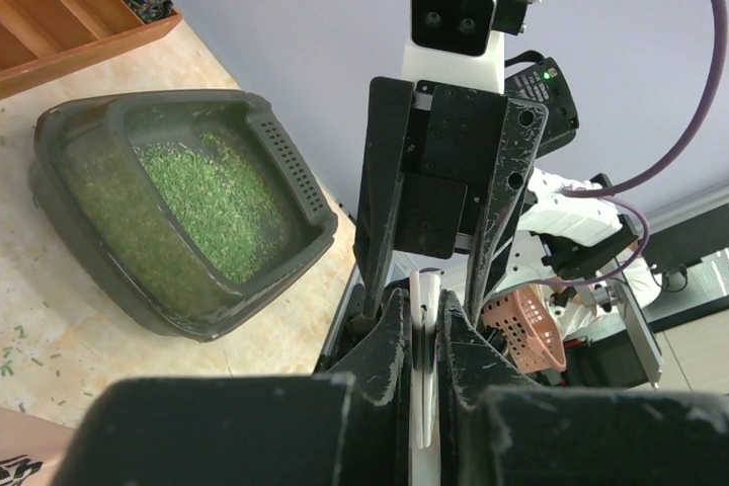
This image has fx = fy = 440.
| claw tip to the bag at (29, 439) distance | 0.122m |
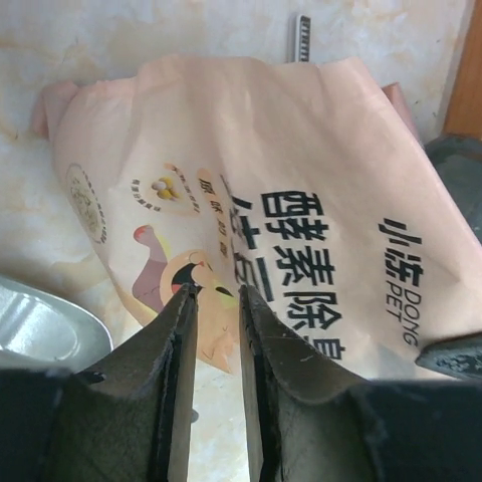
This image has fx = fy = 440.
| claw tip to the bag at (247, 176) distance | 0.050m |
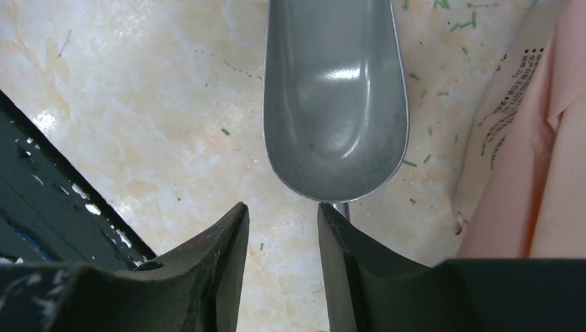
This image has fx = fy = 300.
| claw tip to the grey metal scoop distance | 0.084m |
